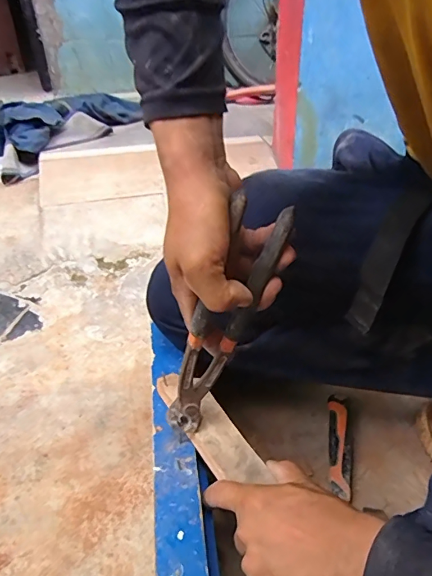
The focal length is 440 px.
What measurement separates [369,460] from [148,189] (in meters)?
0.729

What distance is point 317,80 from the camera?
0.920 metres

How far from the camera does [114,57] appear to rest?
1743 millimetres

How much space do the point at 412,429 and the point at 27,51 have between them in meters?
2.322

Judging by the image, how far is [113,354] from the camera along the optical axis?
749 mm

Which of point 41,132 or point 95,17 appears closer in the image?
point 41,132

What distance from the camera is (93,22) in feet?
5.510

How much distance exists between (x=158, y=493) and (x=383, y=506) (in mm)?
293

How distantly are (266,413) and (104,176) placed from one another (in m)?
0.667

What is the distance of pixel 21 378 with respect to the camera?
71.0 cm

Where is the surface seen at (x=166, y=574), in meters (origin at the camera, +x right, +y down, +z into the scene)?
(-0.038, 0.221, 0.318)

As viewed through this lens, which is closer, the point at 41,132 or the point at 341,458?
the point at 341,458

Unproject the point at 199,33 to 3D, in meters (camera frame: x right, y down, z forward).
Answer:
(-0.010, -0.171, 0.324)

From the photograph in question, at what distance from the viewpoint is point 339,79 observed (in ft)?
3.070

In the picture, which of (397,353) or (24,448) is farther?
(24,448)

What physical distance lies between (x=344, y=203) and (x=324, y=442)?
33.8cm

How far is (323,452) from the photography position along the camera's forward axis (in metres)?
0.570

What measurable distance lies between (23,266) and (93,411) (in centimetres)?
36.6

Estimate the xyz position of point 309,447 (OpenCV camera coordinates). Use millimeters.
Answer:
(131, 225, 581)

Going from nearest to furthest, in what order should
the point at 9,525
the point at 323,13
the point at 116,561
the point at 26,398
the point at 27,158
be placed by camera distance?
the point at 116,561 → the point at 9,525 → the point at 26,398 → the point at 323,13 → the point at 27,158

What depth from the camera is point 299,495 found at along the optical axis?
0.311m

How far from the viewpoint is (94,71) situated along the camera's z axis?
1.726 metres

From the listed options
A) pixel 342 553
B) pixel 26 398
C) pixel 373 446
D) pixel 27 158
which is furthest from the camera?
pixel 27 158
